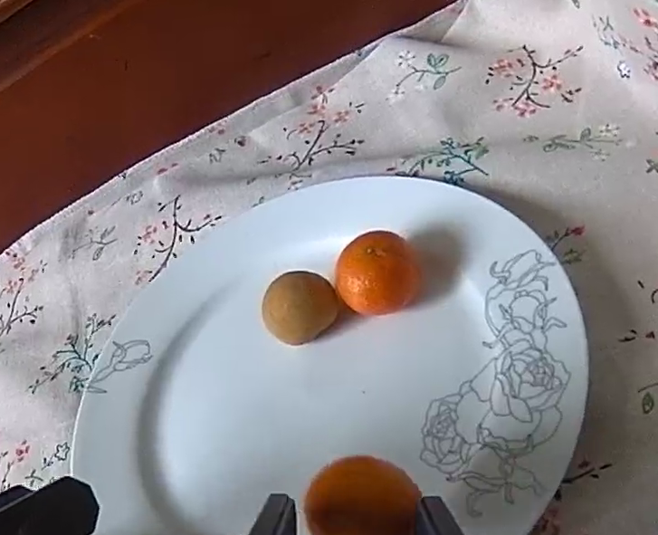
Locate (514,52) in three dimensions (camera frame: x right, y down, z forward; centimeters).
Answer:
(9.6, -11.5, 33.3)

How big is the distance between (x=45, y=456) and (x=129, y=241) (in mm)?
122

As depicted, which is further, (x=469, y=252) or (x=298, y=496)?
(x=469, y=252)

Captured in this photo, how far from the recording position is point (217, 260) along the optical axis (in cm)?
30.9

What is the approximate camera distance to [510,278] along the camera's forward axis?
0.239 metres

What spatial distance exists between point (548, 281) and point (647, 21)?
0.352 feet

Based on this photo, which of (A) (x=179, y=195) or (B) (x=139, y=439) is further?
(A) (x=179, y=195)

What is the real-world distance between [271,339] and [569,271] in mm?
122

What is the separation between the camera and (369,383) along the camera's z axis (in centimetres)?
24.2

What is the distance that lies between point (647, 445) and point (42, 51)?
33.2 centimetres

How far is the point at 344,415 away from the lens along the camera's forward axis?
23.8 centimetres

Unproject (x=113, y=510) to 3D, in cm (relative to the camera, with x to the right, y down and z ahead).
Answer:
(-8.3, 9.1, 23.6)

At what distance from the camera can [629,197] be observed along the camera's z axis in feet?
0.833

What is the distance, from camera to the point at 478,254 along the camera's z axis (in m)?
0.254

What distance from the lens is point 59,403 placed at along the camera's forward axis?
0.309 meters

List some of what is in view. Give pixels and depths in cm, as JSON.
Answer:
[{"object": "brown round fruit", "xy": [300, 307], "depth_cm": 25.5}, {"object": "white plate", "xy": [195, 432], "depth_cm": 25.7}, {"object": "larger orange", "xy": [362, 513], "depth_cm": 13.4}]

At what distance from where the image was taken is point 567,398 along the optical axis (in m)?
0.197

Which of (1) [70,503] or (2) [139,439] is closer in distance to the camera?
(1) [70,503]
